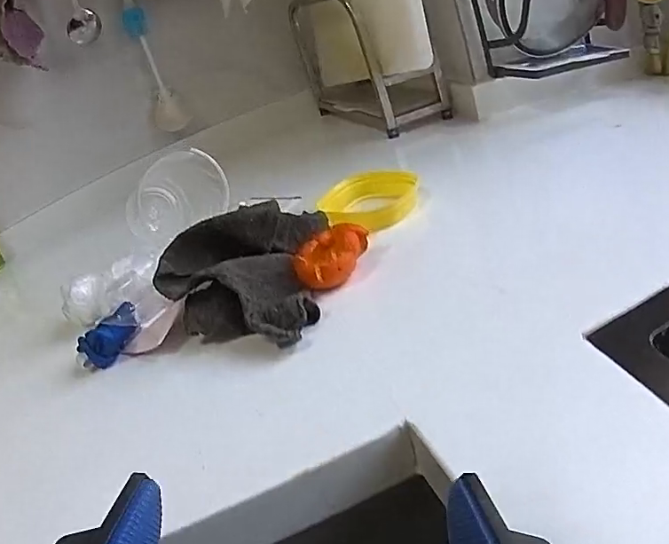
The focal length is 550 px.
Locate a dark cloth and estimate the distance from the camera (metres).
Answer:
[235,279], 0.310 metres

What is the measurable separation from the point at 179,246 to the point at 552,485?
254mm

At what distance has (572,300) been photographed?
26.9cm

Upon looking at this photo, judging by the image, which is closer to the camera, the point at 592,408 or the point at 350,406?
the point at 592,408

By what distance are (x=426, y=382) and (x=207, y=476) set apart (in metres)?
0.110

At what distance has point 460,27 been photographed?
526 mm

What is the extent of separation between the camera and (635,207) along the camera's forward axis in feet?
1.095

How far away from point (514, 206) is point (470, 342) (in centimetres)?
15.1

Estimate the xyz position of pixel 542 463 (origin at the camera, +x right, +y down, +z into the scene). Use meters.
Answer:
(0.081, 0.071, 0.190)

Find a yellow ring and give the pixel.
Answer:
(373, 194)

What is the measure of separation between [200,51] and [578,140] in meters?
0.486

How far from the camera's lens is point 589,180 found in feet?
1.255

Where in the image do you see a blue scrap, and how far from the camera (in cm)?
(106, 345), 32.9 cm

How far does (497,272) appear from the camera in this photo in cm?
30.9

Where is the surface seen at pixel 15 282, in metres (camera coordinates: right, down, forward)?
(-0.379, 0.001, 0.575)

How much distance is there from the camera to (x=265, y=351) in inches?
11.92

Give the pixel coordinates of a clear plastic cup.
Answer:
(177, 190)

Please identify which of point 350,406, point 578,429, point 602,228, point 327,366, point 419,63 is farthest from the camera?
point 419,63

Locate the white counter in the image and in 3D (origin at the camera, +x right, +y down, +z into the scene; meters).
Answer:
[523,305], at (0.100, 0.015, 0.276)

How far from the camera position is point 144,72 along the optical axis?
0.664m

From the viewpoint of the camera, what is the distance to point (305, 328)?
312mm

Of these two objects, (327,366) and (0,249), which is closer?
(327,366)

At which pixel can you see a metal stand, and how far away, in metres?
(364, 57), 0.560 metres
